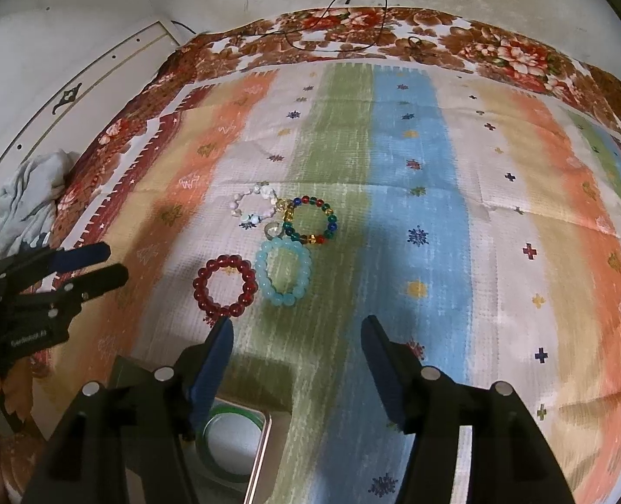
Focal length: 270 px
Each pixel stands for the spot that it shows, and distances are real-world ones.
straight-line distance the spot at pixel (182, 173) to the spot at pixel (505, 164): 50 centimeters
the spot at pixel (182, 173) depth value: 39 centimeters
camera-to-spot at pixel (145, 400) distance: 6 centimeters
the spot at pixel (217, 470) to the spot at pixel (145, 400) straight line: 19 centimeters
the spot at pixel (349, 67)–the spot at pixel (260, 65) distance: 25 centimeters
